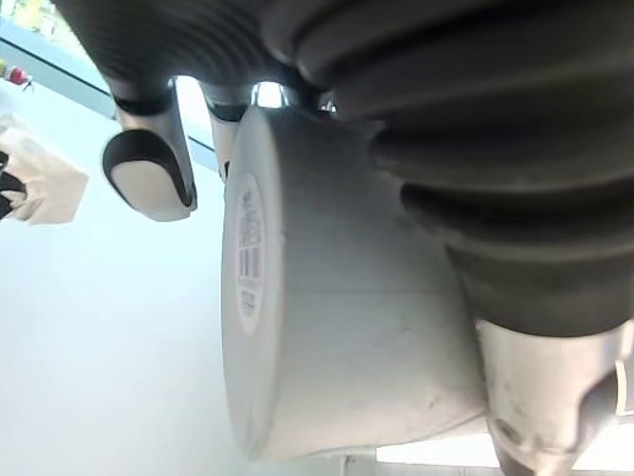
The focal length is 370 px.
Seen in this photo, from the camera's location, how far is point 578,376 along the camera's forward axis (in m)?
0.069

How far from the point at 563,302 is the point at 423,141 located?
0.038 meters

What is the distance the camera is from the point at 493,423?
8.9 centimetres

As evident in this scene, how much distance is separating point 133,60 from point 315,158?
1.86 inches

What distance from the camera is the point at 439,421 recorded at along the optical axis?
85 mm

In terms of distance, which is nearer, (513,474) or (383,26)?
(383,26)

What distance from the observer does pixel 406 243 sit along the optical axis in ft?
0.271

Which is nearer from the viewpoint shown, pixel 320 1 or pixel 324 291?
pixel 320 1

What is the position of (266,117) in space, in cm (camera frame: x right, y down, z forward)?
(-1.2, -2.8, 8.5)

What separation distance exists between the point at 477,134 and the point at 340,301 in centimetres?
4.2

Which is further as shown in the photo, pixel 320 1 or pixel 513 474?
pixel 513 474

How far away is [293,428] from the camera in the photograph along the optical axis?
3.08 inches

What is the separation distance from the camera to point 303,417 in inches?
3.07

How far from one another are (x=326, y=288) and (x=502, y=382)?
45 mm

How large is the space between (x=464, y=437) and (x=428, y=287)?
42 mm

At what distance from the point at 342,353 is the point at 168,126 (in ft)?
0.288

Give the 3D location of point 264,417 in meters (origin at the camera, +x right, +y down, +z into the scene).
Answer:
(-0.011, 0.038, 0.080)

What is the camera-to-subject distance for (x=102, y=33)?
0.260 feet

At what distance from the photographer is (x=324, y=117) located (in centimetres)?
8.8

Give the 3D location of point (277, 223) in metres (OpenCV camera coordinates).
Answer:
(-0.008, -0.003, 0.078)

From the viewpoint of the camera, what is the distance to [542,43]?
4.6 cm
